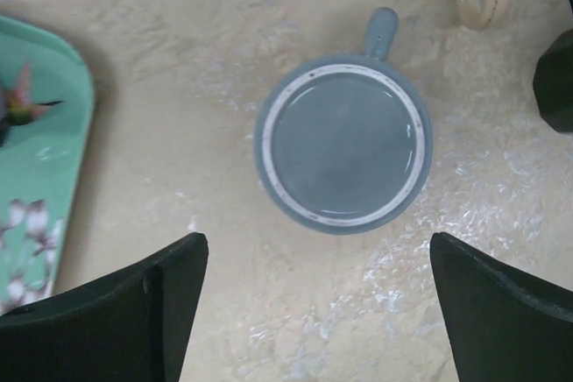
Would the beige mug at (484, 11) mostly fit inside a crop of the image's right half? Yes.
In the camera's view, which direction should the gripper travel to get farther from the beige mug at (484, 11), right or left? Left.
